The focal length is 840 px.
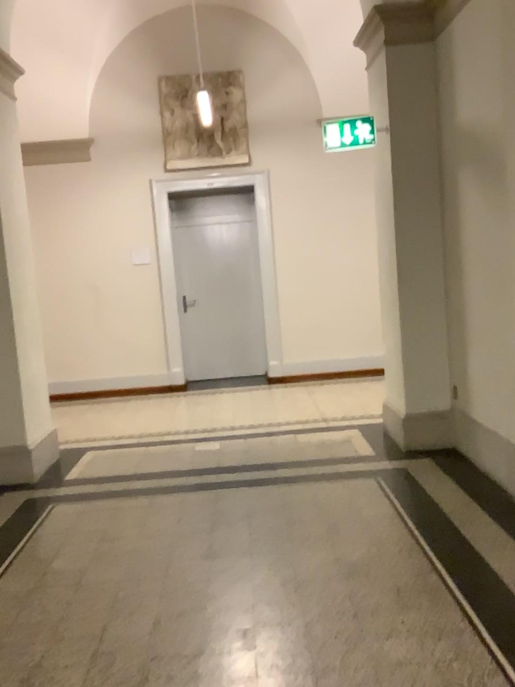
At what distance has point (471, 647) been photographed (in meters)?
2.95

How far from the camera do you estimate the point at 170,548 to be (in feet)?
13.9

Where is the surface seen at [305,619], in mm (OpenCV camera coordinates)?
(186, 1075, 3276)

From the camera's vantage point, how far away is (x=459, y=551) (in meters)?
3.88

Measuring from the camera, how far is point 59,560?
13.6ft

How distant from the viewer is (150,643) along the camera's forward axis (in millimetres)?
3139

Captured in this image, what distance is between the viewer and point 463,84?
497 cm

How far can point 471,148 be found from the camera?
4864 mm

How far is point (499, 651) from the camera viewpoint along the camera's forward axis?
2909mm

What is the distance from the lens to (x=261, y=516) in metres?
4.66
